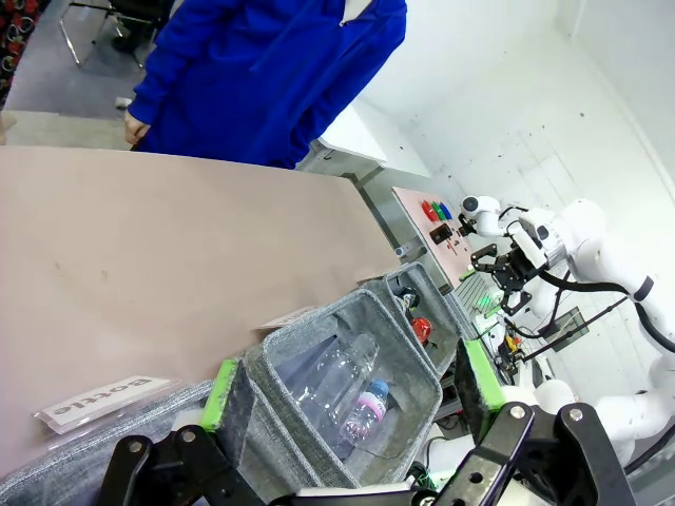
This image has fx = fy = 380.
Is it more than 2m from the camera to the surface at (561, 241)? nope
Using depth, how far is the surface at (47, 390) from the surface at (108, 81) in metres? Reply in plain English. Just about 2.10m.
Tell me how far into the scene the surface at (108, 81) sits, measured from the camera. I need it in metres. Reply in plain English. The surface at (108, 81) sits about 1.71m away.
